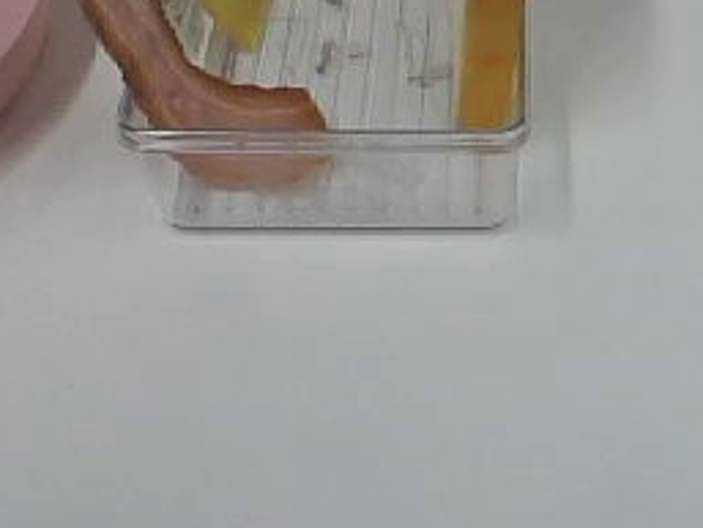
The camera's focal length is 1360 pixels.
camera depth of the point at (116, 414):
17 in
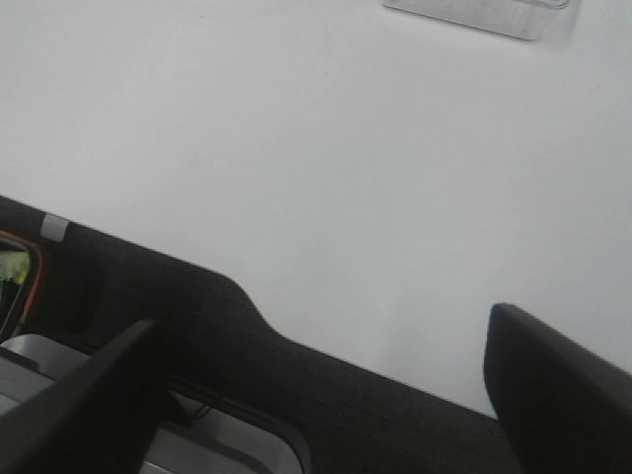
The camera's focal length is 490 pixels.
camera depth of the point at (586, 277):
12 in
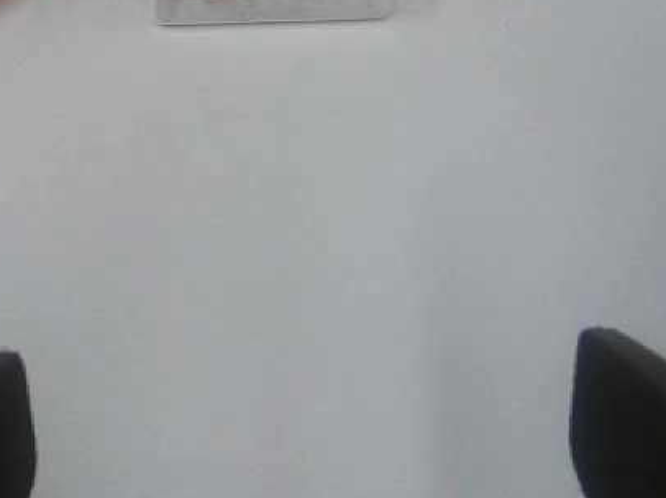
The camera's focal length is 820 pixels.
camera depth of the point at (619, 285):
14 in
